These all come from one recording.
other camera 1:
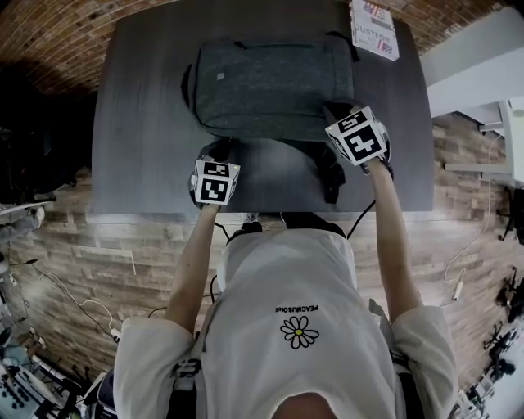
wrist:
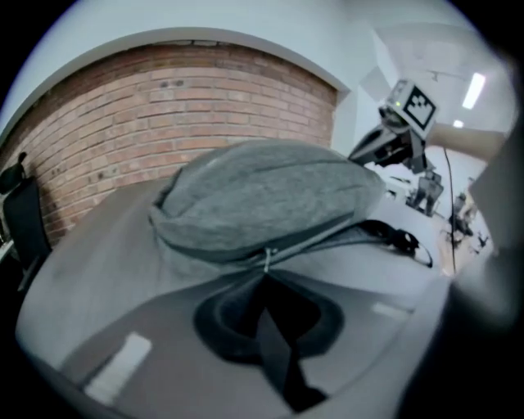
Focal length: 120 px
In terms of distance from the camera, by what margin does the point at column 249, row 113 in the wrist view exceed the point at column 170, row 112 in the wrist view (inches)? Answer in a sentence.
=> I'd say 6.1 inches.
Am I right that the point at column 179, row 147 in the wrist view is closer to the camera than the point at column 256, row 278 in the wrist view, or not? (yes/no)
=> no
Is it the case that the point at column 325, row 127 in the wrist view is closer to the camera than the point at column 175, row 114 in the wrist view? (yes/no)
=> no
